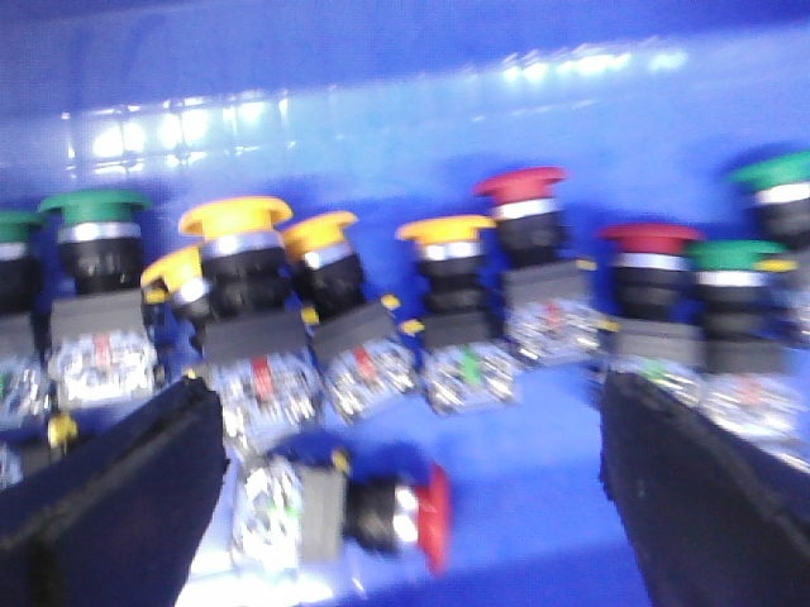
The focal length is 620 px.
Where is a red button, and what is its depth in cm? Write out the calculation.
Position in the image: (527, 183)
Endpoints: (475, 192), (562, 180)
Apparent span = √((562 − 475)² + (192 − 180)²) = 88 px
Actual span ≈ 3.5 cm
Depth = focal length × actual span ÷ apparent span = 620 × 3.5 ÷ 88 = 24.7 cm
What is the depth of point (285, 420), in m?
0.21
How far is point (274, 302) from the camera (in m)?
0.21
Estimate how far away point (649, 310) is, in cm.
24.7
